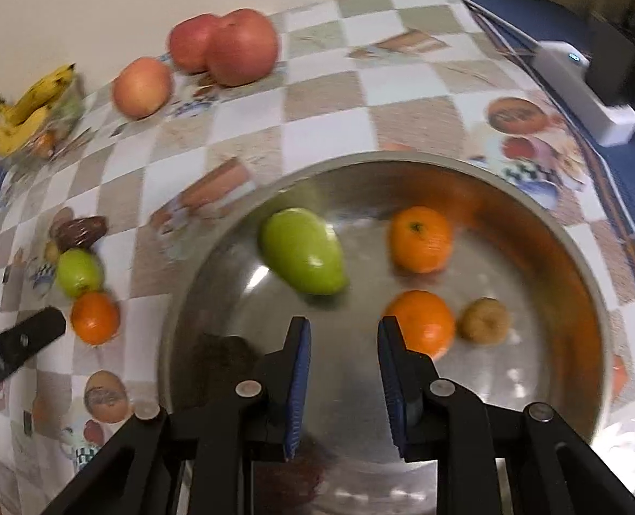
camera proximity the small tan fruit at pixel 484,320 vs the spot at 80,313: the small tan fruit at pixel 484,320
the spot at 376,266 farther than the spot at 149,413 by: 12.1 centimetres
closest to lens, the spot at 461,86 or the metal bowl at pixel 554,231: the metal bowl at pixel 554,231
